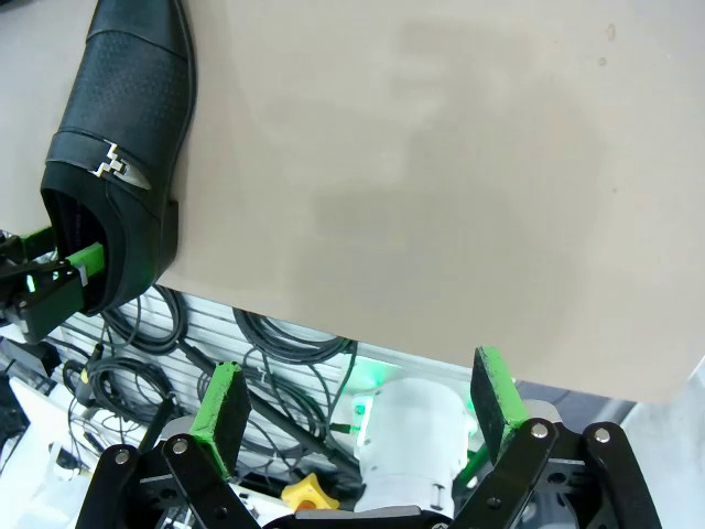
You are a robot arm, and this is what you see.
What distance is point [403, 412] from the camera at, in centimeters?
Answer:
roughly 49.4 cm
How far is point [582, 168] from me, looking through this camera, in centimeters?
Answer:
roughly 23.0 cm
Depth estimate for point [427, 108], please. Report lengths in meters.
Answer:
roughly 0.235 m
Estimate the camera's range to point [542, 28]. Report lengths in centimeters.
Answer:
roughly 19.2 cm
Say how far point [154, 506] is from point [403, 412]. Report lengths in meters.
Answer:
roughly 0.441 m
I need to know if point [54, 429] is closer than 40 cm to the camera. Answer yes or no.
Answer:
no
